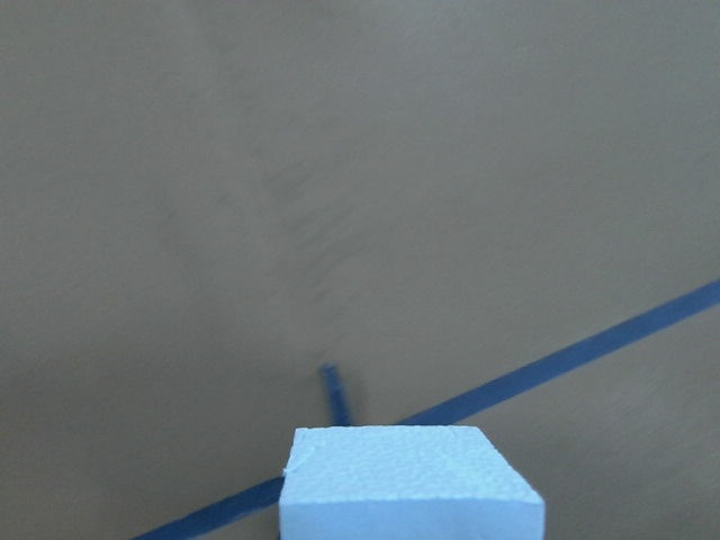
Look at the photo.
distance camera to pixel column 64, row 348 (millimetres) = 194
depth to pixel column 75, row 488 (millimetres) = 192
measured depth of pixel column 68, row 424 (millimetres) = 193
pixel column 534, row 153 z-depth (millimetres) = 215
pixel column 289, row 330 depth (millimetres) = 201
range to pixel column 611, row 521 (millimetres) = 207
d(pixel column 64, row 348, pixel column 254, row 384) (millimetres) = 71
